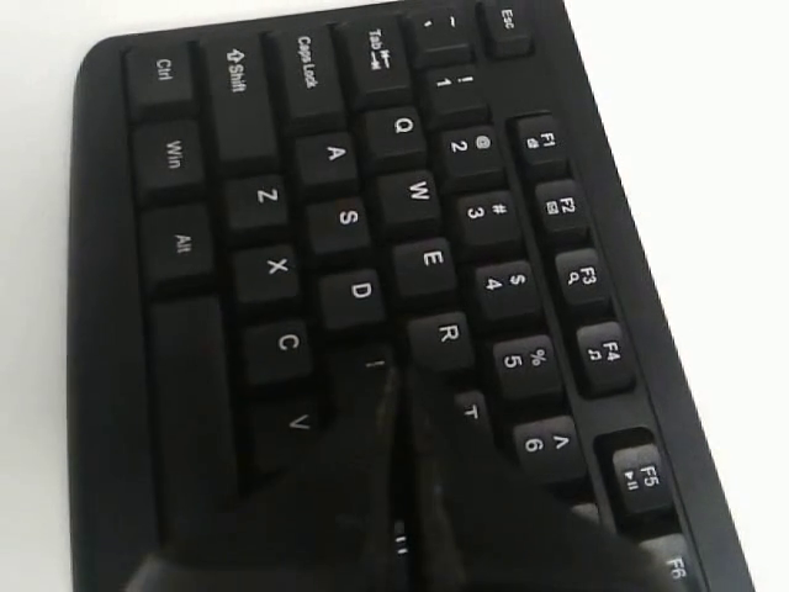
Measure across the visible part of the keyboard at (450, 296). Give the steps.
True size ≈ 14.3 cm
Edge pixels: (69, 296), (657, 296)
Size in pixels = 657 − 69 = 588 px
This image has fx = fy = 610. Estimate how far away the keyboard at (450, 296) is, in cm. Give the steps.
Depth = focal length × true size ÷ size in pixels = 610 × 14.3 ÷ 588 = 14.8 cm
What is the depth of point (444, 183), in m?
0.156
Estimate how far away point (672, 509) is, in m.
0.136
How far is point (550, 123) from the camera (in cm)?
16.2
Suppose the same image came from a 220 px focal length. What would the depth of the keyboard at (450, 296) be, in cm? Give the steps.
Depth = focal length × true size ÷ size in pixels = 220 × 14.3 ÷ 588 = 5.4 cm
